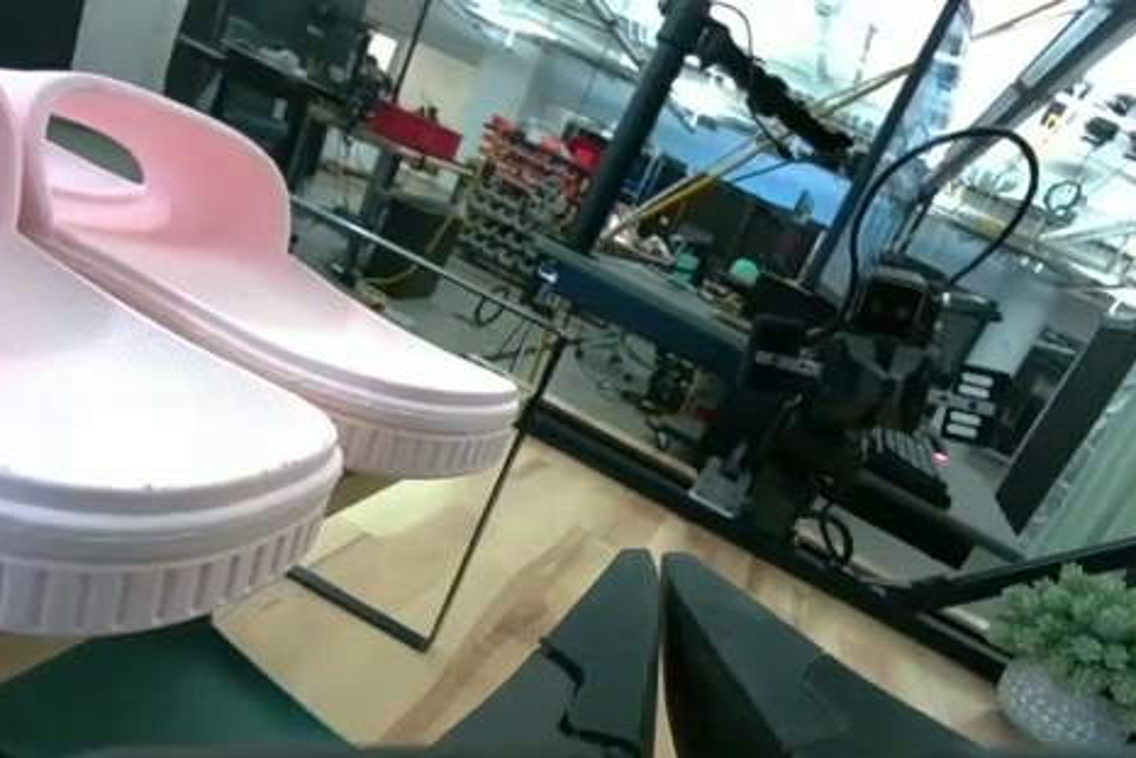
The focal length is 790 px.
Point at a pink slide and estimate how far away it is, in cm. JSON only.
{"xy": [176, 235], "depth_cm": 25.7}
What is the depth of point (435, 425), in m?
0.203
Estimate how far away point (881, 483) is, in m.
0.986
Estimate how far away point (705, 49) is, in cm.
115.4
